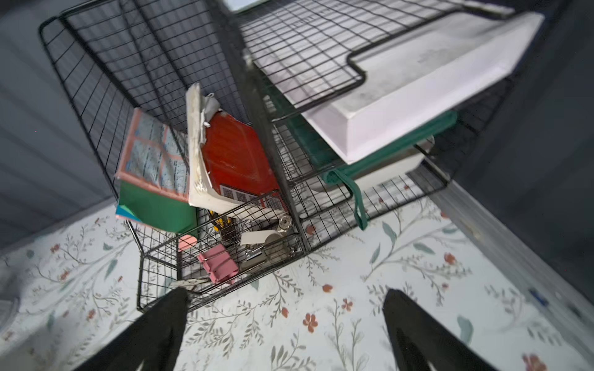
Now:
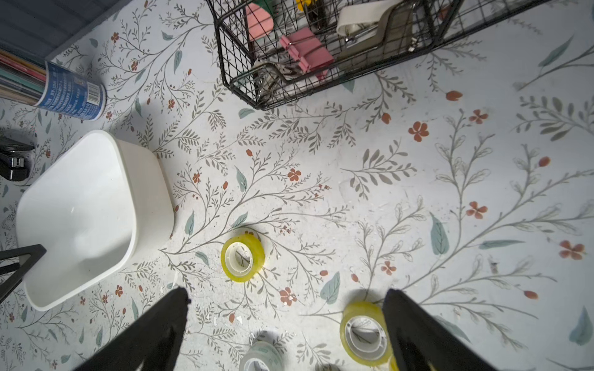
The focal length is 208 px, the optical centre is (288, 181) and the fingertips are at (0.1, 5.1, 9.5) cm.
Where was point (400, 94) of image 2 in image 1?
[292, 289]
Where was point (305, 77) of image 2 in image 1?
[216, 285]
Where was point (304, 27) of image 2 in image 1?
[217, 244]
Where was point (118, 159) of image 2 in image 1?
out of view
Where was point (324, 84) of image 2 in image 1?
[235, 285]
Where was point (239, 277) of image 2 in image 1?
out of view
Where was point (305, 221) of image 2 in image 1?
out of view
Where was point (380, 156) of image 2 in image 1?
[285, 353]
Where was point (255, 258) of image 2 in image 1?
out of view
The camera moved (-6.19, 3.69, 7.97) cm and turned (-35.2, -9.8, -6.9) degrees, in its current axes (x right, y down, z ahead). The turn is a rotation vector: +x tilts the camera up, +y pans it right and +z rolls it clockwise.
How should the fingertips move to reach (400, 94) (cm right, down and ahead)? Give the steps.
In image 1: (292, 289)
Lens distortion: small
Without the rotation = (292, 289) rotated by (35.2, 9.8, 6.9) degrees = (322, 155)
Shift in x = 322 - 400 = -78 px
Pixels from centre = 322 - 288 = 34 px
Depth = (focal length × move right - pixels from centre × move ahead) / shift = (208 × (-6.19) - 34 × 7.97) / (-78) = (-1287.52 - 270.98) / (-78) = -1558.5 / (-78) = 20.0 cm
Right of the camera ≈ 10.8 cm
Down from the camera ≈ -7.8 cm
Offset = (right, down, depth) - fingertips = (10.8, -7.8, 20.0) - (0.1, 5.1, 9.5) = (10.7, -12.9, 10.5) cm
Between the fingers? no
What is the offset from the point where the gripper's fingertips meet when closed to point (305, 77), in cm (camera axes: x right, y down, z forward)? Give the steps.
In image 1: (216, 285)
Lens distortion: small, but non-square pixels can throw off triangulation
Depth by eye ≈ 20.2 cm
Right of the camera ≈ 1.6 cm
Down from the camera ≈ -9.4 cm
Offset = (right, down, depth) - fingertips = (1.6, -9.4, 20.2) - (0.1, 5.1, 9.5) = (1.5, -14.5, 10.7) cm
Between the fingers? no
